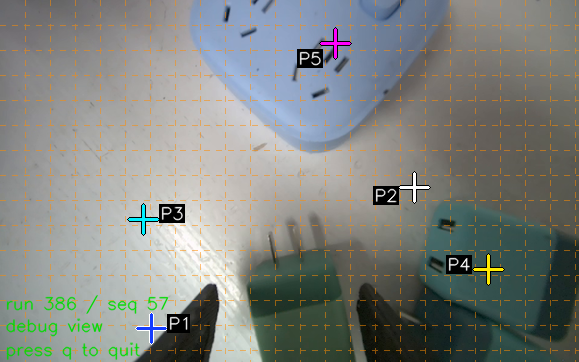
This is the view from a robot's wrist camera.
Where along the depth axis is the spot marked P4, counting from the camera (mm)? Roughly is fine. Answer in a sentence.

The spot marked P4 sits 82 millimeters from the camera.

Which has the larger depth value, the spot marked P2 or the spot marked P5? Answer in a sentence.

Of the pair the spot marked P2 and the spot marked P5, the one farther out is the spot marked P2.

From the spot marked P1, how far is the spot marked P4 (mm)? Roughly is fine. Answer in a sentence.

The spot marked P1 and the spot marked P4 are 170 millimeters apart.

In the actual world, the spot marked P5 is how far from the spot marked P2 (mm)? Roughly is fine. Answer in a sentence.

The real-world distance between the spot marked P5 and the spot marked P2 is approximately 80 millimeters.

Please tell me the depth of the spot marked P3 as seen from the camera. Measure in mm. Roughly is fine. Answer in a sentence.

The camera is separated from the spot marked P3 by 120 millimeters.

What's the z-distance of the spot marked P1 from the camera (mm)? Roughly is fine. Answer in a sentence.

As far as I can tell, the spot marked P1 is 117 millimeters from the camera.

